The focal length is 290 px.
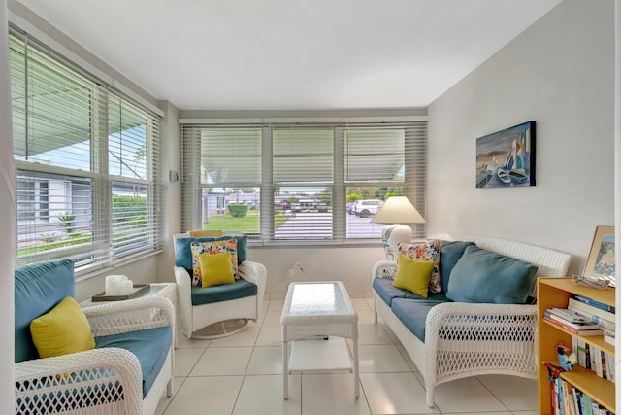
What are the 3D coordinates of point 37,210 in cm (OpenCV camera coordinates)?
(-170, 2, 178)

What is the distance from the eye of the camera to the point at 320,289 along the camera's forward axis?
2445 mm

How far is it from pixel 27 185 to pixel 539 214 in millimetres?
3285

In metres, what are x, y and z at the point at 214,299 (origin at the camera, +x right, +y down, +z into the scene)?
(-0.83, 0.80, 2.49)

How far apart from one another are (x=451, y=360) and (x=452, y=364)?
3cm

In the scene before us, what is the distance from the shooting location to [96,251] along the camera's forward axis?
92.1 inches

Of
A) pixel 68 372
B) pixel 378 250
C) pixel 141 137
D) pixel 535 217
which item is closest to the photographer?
pixel 68 372

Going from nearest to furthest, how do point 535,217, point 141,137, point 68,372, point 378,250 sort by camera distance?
point 68,372, point 535,217, point 141,137, point 378,250

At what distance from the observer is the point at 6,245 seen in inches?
29.2

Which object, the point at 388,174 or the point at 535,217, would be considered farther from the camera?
the point at 388,174

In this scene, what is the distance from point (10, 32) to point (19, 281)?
1398 millimetres

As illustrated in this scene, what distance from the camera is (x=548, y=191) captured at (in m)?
1.86

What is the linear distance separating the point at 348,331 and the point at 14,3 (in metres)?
2.82

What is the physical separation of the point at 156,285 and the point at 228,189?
63.5 inches

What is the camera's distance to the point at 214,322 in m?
2.52

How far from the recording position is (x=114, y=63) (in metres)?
2.48

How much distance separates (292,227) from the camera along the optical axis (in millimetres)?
3691

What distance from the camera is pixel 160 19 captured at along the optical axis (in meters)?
1.88

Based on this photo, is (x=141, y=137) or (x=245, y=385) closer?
(x=245, y=385)

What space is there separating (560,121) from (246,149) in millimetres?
3036

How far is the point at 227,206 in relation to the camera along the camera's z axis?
3697mm

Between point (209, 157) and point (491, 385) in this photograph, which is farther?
point (209, 157)

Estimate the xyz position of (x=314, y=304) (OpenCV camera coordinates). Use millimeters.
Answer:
(31, 698, 2055)
